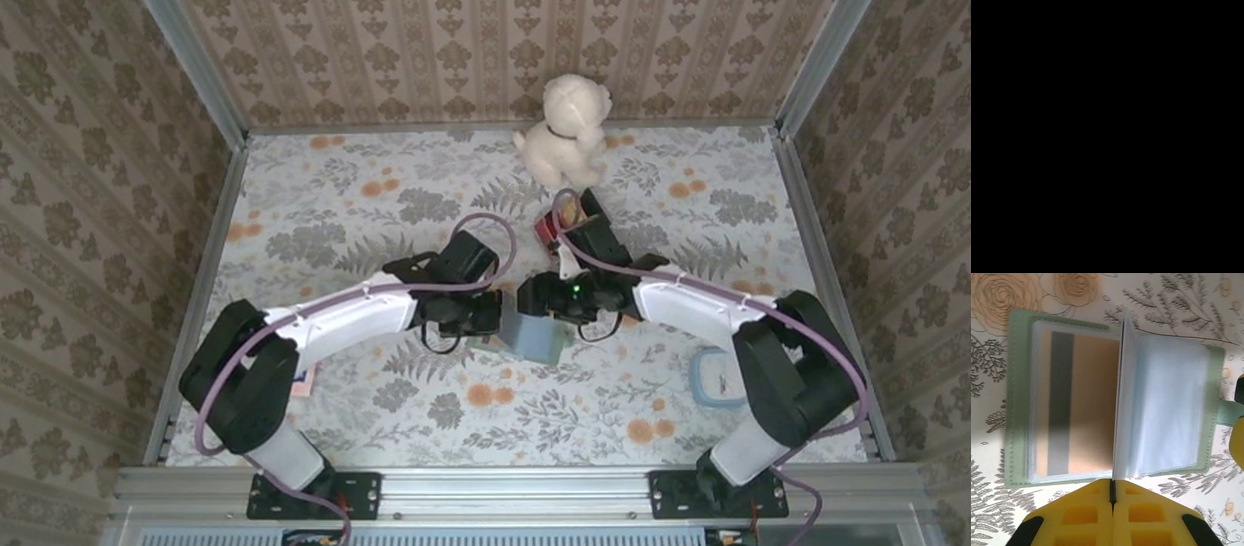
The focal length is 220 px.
In this image, the depth of the sage-green card holder at pixel column 1014, row 399 is roughly 13 cm.
In this image, the depth of pixel column 1081, row 425 is roughly 15 cm.
In this image, the depth of pixel column 1091, row 390 is roughly 14 cm.
In this image, the depth of pixel column 1158, row 448 is roughly 16 cm.
In this image, the depth of pixel column 1077, row 339 is roughly 14 cm.
